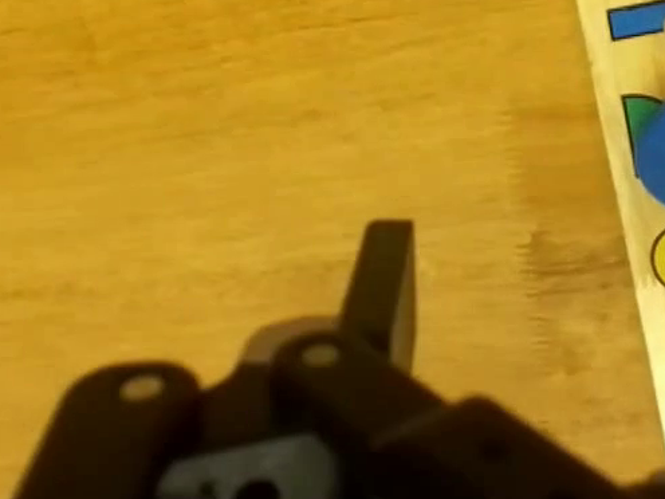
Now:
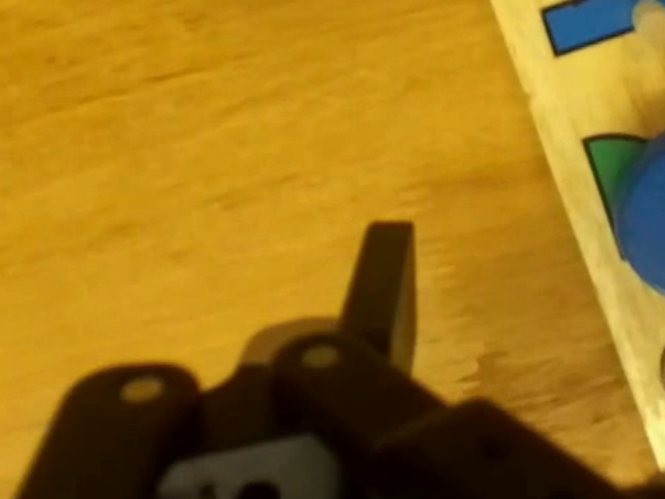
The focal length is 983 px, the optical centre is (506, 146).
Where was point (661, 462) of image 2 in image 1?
[643, 319]
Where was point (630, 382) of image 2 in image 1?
[630, 260]
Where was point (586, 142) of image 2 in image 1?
[623, 98]
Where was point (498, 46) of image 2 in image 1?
[576, 29]
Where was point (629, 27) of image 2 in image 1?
[660, 29]
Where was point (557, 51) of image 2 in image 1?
[613, 37]
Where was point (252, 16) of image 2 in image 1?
out of view
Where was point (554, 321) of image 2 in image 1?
[585, 214]
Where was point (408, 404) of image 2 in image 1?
on the gripper
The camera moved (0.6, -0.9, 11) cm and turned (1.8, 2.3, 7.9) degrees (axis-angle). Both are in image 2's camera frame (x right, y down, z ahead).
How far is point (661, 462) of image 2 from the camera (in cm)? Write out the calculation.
Match in image 1: (643, 319)
Lens distortion: small
With the camera's turn undone = (643, 319) rotated by (-1.8, -2.3, -7.9) degrees = (628, 332)
Disparity in y = 332 - 462 = -130 px
Pixels from centre = 332 - 146 = 186 px
Depth = (focal length * move down - pixels from centre * move ahead) / disparity = (983 * (-0.9) - 186 * 11) / (-130) = (-884.7 - 2046) / (-130) = -2930.7 / (-130) = 22.5 cm
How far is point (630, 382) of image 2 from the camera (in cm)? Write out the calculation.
Match in image 1: (630, 260)
Lens distortion: small
With the camera's turn undone = (630, 260) rotated by (-1.8, -2.3, -7.9) degrees = (607, 275)
Disparity in y = 275 - 382 = -107 px
Pixels from centre = 275 - 146 = 129 px
Depth = (focal length * move down - pixels from centre * move ahead) / disparity = (983 * (-0.9) - 129 * 11) / (-107) = (-884.7 - 1419) / (-107) = -2303.7 / (-107) = 21.5 cm
